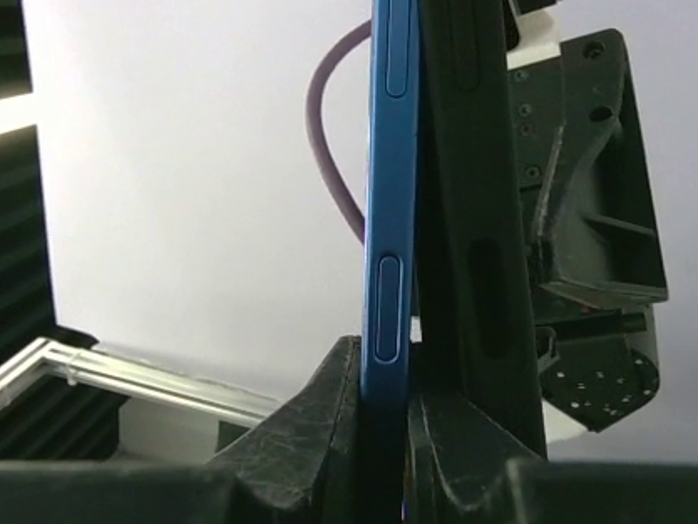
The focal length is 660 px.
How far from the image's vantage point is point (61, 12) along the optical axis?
0.73 meters

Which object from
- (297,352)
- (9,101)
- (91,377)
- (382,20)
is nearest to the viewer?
(382,20)

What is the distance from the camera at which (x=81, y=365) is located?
90.1 cm

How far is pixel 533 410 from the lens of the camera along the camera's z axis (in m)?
0.10

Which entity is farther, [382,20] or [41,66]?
[41,66]

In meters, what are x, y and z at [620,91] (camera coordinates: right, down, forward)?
(0.095, -0.060, 0.225)

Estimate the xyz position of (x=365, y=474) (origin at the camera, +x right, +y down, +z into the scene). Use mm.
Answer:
(3, 33, 103)

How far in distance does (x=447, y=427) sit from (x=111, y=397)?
3660 mm

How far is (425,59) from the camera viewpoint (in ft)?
0.32

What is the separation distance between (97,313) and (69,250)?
0.09 m

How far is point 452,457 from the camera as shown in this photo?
7.9 centimetres

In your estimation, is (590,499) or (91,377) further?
(91,377)

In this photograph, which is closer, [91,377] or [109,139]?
[109,139]

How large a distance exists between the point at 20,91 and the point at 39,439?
1.51 metres

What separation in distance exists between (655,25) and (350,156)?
12.53 inches

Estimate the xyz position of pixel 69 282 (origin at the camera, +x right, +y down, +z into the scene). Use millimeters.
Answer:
(-364, 26, 889)

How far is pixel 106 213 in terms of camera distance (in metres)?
0.82

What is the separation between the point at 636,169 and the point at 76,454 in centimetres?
349.5

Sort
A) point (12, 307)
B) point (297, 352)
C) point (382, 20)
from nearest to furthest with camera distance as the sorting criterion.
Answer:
point (382, 20), point (297, 352), point (12, 307)

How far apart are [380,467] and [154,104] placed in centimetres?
70.6

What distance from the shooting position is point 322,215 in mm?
740

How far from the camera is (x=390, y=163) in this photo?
9.9 cm

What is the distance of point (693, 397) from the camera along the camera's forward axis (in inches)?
28.33
